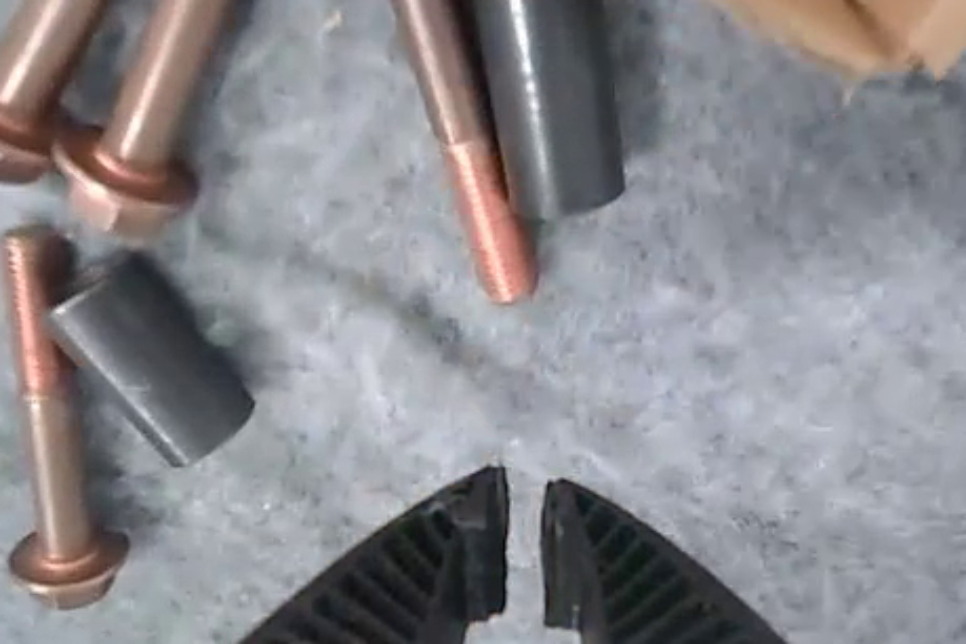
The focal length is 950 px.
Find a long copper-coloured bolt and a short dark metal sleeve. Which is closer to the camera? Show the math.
Long copper-coloured bolt: pixel (68, 560), depth ≈ 18.5 cm
Short dark metal sleeve: pixel (125, 323), depth ≈ 15.9 cm
Comparison: 15.9 < 18.5
Closer to the camera: short dark metal sleeve
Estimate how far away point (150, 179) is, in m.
0.148
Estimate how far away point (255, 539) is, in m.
0.196
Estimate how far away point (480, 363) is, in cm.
17.4
